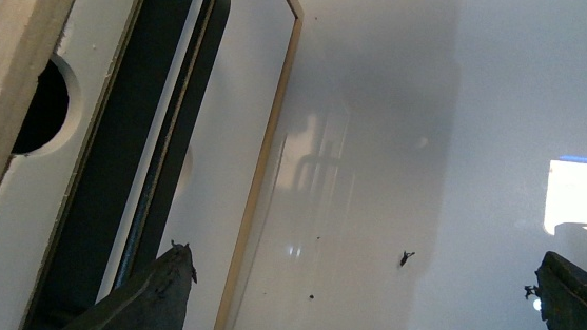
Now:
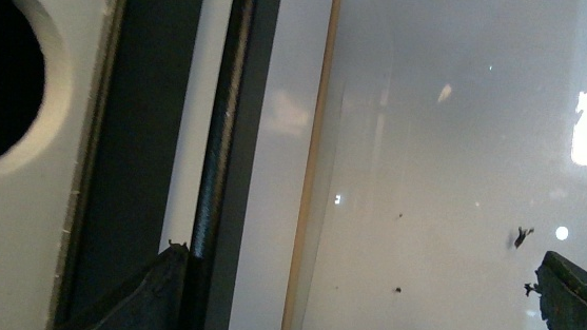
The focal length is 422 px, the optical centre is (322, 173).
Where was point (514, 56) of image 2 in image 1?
[411, 122]
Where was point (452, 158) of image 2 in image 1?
[360, 195]
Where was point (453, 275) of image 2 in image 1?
[354, 286]
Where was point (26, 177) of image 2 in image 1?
[49, 159]
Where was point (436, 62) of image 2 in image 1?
[355, 123]
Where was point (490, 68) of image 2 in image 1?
[393, 130]
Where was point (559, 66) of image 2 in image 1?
[441, 132]
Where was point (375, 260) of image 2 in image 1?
[296, 272]
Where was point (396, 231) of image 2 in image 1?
[314, 250]
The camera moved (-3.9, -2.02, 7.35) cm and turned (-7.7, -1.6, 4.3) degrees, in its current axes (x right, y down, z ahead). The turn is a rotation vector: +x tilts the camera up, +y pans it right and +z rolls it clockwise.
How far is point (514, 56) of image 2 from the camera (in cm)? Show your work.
Same point in image 1: (411, 122)
Lens distortion: small
With the camera's turn undone = (411, 122) rotated by (7.7, 1.6, -4.3) degrees = (420, 55)
Parallax in x = 420 - 514 = -94 px
Pixels from centre = 420 - 322 = 98 px
Depth = (focal length * move right - pixels from centre * move ahead) / parallax = (422 * (-3.9) - 98 * 7.35) / (-94) = (-1645.8 - 720.3) / (-94) = -2366.1 / (-94) = 25.2 cm
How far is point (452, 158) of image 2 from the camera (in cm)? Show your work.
Same point in image 1: (360, 195)
Lens distortion: small
With the camera's turn undone = (360, 195) rotated by (7.7, 1.6, -4.3) degrees = (371, 135)
Parallax in x = 371 - 452 = -81 px
Pixels from centre = 371 - 322 = 49 px
Depth = (focal length * move right - pixels from centre * move ahead) / parallax = (422 * (-3.9) - 49 * 7.35) / (-81) = (-1645.8 - 360.15) / (-81) = -2005.95 / (-81) = 24.8 cm
